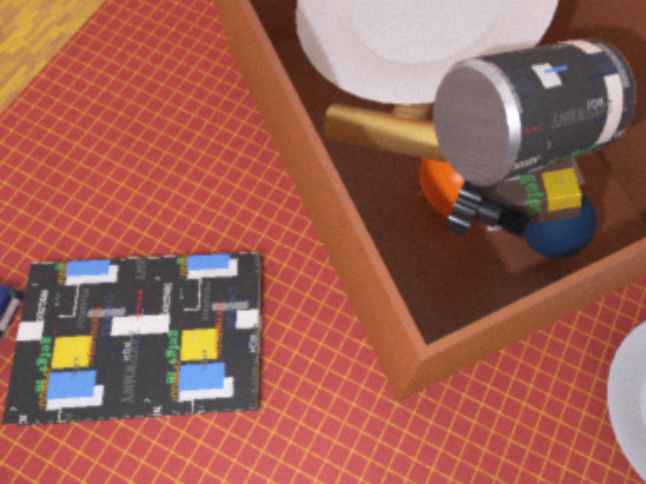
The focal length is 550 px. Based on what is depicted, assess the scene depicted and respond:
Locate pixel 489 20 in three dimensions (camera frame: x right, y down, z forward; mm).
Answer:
(125, -166, 396)

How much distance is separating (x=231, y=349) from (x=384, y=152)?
0.24 metres

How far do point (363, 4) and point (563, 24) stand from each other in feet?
0.69

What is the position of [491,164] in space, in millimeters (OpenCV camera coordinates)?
(96, -45, 303)

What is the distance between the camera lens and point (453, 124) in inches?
12.71

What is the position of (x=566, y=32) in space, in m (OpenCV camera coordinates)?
(0.236, -0.204, 0.505)

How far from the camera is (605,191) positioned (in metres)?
0.52

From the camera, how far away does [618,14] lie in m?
0.43

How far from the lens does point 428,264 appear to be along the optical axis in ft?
1.66

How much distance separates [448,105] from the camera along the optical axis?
322 mm

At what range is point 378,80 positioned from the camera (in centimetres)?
39.7

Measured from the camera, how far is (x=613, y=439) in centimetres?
43.9

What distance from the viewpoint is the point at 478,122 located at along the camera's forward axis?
0.30 m

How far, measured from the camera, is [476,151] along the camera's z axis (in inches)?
12.24
